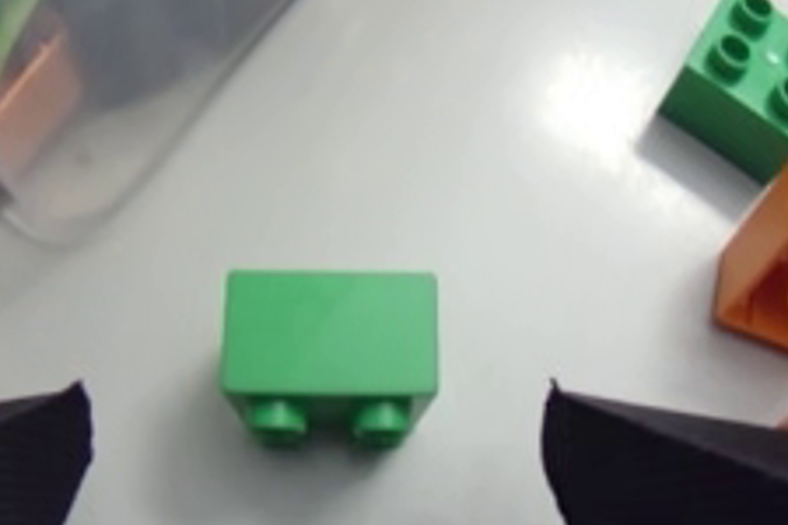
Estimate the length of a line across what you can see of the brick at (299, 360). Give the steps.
True size ≈ 3.1 cm
Endpoints: (222, 360), (436, 360)
Size in the image = 436 − 222 = 214 px
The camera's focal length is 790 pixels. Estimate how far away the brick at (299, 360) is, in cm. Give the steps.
Depth = focal length × true size / size in the image = 790 × 3.1 / 214 = 11.4 cm
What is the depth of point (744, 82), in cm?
14.6
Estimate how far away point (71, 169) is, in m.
0.142
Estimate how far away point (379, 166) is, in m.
0.160
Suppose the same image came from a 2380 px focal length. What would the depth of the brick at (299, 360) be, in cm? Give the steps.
Depth = focal length × true size / size in the image = 2380 × 3.1 / 214 = 34.5 cm
